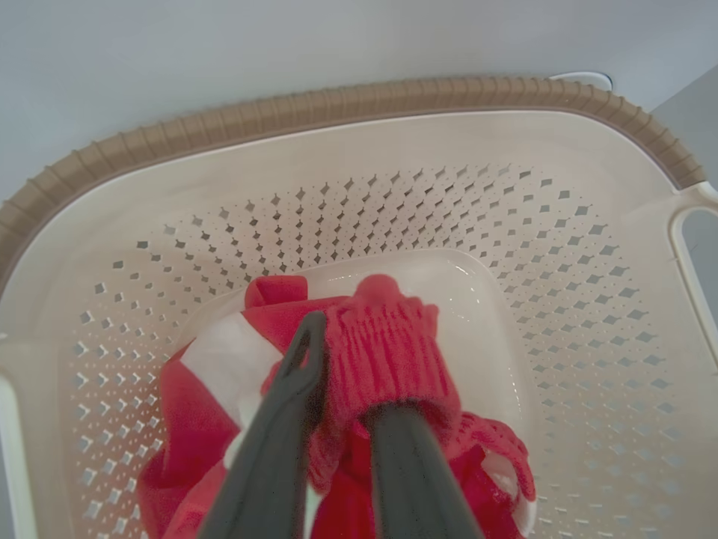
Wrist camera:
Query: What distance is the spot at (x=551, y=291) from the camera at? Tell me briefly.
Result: The estimated depth of the spot at (x=551, y=291) from the camera is 22.0 cm.
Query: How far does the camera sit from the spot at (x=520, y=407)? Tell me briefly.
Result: The spot at (x=520, y=407) appears at a camera distance of 24.2 cm.
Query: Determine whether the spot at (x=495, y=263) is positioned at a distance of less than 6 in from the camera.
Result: no
